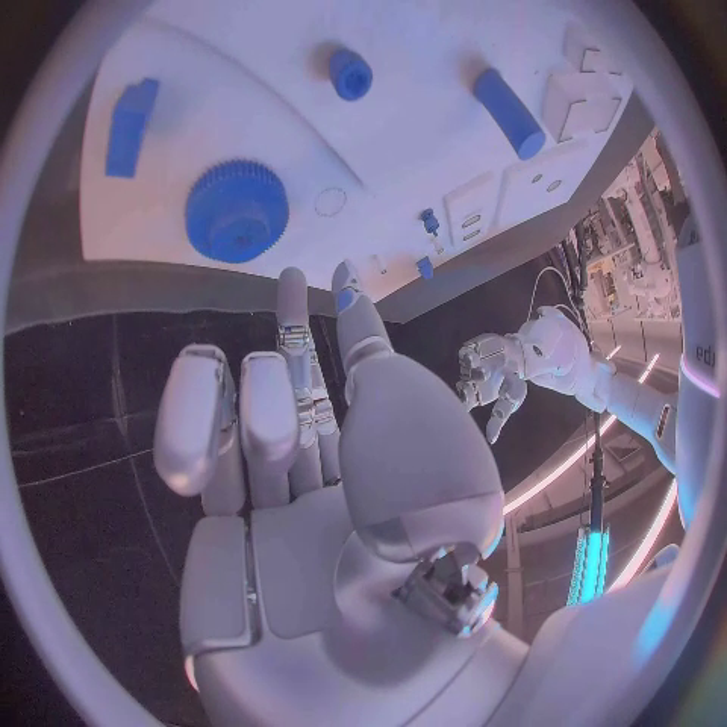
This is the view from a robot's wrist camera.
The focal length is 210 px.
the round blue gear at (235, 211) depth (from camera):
8 centimeters.
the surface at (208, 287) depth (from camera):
15 centimeters.
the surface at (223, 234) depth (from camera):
9 centimeters.
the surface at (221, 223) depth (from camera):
8 centimeters.
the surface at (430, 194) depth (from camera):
15 centimeters.
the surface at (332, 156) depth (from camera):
9 centimeters.
